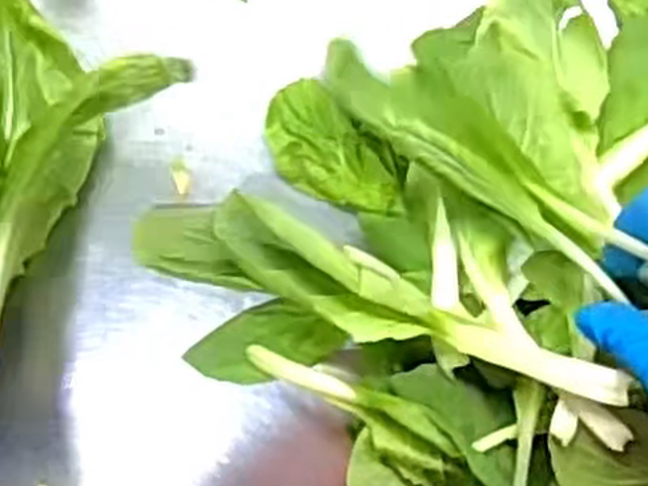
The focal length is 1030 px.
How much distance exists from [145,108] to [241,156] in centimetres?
5.6

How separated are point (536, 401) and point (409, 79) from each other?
17.2 cm

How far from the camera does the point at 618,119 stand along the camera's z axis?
1.604 ft

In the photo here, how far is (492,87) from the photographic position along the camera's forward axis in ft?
1.614

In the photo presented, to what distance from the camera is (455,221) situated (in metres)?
0.490

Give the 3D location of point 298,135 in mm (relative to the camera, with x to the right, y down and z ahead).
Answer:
(-13, -55, 520)

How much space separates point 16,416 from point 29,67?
181 millimetres

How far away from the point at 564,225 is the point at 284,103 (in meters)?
0.160

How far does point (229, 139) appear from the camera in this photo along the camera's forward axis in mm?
532

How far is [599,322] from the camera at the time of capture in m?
0.430

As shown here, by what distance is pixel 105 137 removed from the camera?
53.3cm

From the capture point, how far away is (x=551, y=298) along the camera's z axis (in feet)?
1.554

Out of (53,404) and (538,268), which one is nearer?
(538,268)

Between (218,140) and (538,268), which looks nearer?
(538,268)

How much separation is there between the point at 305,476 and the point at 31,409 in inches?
5.80

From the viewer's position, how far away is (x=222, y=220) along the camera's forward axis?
514mm

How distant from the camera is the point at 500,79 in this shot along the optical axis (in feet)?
1.619

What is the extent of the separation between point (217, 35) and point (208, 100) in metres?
0.035

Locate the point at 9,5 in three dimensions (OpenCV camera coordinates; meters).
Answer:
(-0.159, -0.120, 0.513)

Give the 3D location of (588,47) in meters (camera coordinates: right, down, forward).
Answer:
(0.129, -0.095, 0.499)
